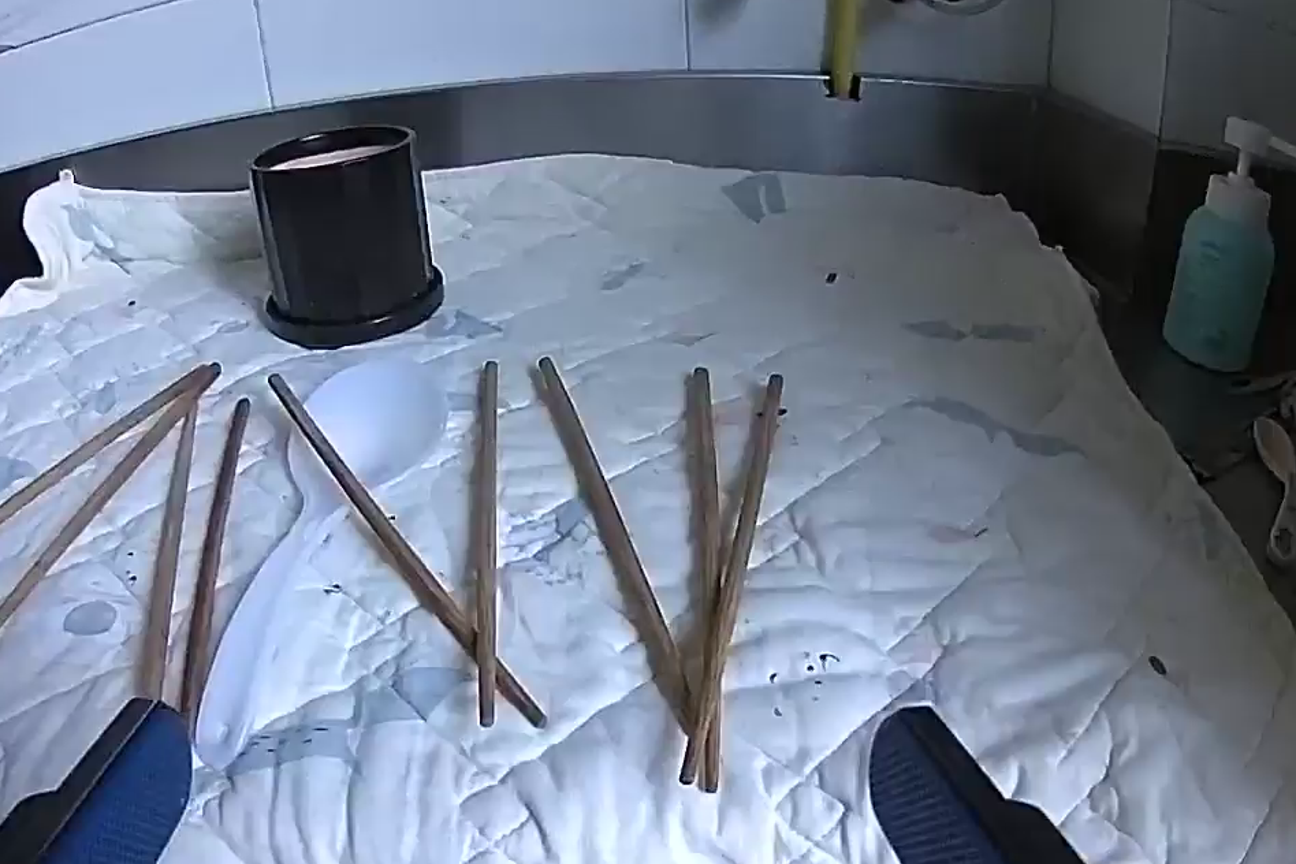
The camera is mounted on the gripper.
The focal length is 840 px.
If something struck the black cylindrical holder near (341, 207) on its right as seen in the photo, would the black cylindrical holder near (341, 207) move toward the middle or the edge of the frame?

the edge

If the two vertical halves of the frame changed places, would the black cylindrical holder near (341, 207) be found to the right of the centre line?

yes

